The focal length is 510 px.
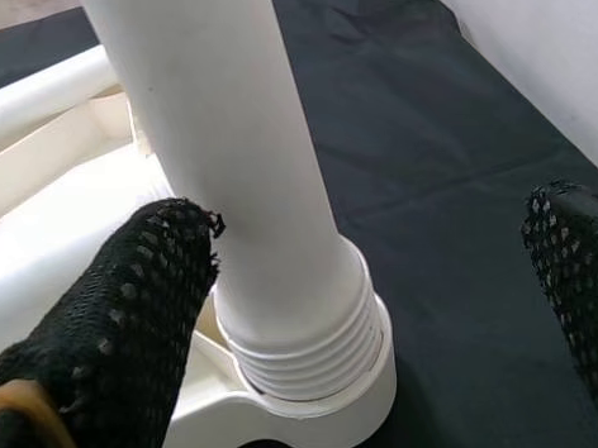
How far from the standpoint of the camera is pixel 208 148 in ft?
0.346

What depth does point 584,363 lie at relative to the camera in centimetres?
7.8

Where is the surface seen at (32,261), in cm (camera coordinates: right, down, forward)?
(-9.5, 1.3, 18.9)

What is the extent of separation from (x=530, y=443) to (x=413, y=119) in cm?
20.8

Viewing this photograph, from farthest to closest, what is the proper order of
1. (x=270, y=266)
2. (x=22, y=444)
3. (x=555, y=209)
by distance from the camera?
(x=270, y=266) > (x=555, y=209) > (x=22, y=444)

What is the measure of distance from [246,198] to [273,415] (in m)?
0.094

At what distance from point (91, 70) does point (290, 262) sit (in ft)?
0.947

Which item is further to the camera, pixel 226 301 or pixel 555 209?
pixel 226 301

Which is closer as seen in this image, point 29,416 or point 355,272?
point 29,416

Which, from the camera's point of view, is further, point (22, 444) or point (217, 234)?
point (217, 234)

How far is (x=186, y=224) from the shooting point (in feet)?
0.300

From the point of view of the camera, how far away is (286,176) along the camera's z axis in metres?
0.115

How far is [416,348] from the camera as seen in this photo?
0.199m

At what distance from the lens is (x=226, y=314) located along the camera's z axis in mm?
152

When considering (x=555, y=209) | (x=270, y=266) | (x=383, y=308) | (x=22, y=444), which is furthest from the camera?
(x=383, y=308)

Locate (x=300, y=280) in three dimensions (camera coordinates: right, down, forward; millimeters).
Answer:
(1, 15, 137)

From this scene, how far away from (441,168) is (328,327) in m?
0.160

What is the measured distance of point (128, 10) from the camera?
0.091m

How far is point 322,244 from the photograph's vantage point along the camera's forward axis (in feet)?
0.449

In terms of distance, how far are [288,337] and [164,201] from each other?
2.65 inches

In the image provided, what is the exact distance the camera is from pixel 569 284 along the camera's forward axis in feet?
0.269

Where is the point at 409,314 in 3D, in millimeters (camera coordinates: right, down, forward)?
(46, 37, 212)

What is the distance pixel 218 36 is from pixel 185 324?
0.172 feet
